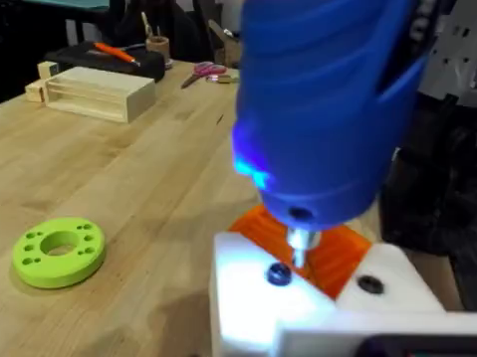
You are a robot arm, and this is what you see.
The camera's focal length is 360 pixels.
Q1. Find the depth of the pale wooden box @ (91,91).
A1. ~0.678 m

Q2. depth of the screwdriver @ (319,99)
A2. ~0.098 m

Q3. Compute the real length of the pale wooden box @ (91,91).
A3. ~0.212 m

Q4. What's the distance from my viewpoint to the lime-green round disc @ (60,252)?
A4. ~0.381 m

